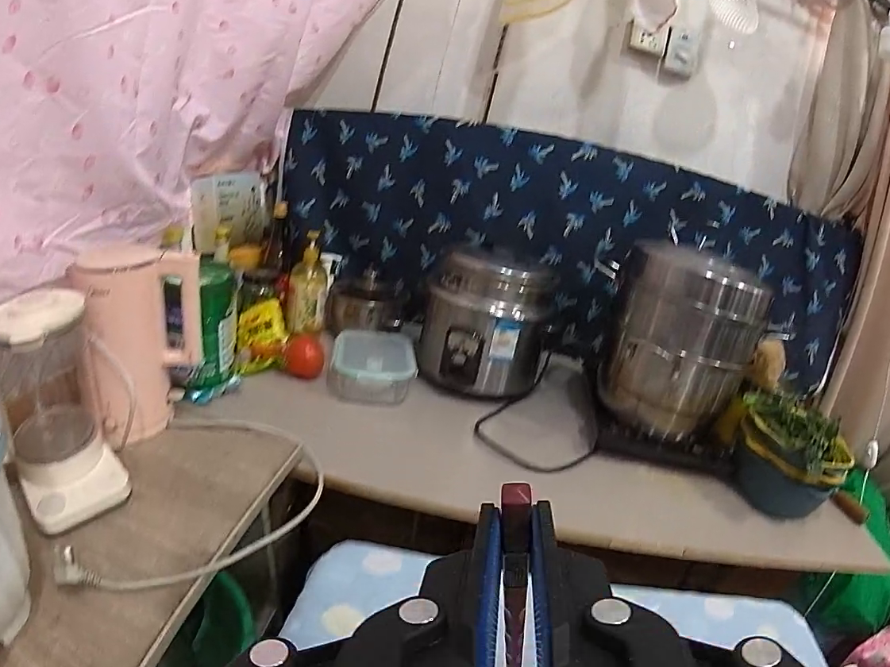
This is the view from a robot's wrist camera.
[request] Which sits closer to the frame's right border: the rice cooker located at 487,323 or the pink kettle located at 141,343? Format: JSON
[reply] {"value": "the rice cooker"}
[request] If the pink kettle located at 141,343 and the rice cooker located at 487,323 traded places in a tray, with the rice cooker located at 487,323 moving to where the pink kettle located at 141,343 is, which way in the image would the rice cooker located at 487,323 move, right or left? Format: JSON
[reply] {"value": "left"}
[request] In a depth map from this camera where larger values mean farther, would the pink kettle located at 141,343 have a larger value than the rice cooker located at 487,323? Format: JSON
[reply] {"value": "no"}
